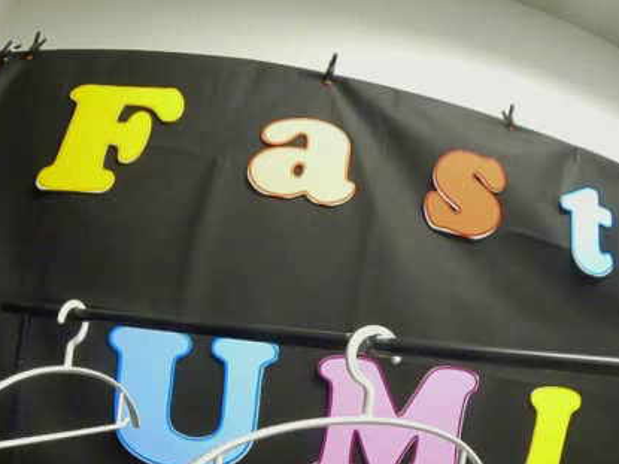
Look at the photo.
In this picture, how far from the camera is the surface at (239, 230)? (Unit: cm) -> roughly 101.6 cm
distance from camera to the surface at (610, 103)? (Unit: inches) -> roughly 65.6 in
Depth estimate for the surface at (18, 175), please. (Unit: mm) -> roughly 992 mm
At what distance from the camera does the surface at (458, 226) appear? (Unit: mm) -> roughly 1077 mm
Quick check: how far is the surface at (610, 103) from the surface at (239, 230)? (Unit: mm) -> roughly 1661 mm
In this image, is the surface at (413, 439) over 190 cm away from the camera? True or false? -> false
